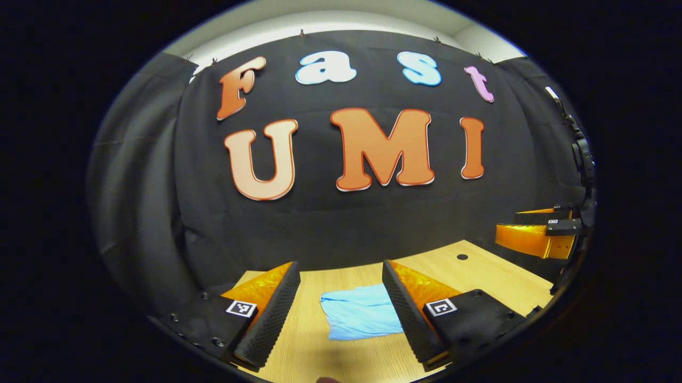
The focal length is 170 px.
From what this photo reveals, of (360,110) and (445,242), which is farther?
(445,242)

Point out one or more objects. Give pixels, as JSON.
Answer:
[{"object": "wooden desk", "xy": [479, 274]}]

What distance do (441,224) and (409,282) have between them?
684 mm

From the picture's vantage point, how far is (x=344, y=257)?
2.214ft

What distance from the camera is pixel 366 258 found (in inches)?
26.82

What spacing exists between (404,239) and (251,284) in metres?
0.675

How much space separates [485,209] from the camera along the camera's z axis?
640 millimetres

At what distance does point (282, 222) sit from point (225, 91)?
73.2cm

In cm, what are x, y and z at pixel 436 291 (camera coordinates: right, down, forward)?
(6.0, 6.9, 7.7)

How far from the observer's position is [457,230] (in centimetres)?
66.5

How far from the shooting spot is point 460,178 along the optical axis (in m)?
0.594

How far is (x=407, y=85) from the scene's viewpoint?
0.504 m

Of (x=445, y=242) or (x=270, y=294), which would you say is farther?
(x=445, y=242)

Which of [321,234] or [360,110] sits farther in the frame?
[321,234]

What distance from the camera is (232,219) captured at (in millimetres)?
620

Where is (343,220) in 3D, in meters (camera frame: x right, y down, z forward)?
(0.013, 0.109, 0.629)

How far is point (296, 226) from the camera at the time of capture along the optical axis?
0.633 m

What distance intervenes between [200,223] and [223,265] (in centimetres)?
25.7
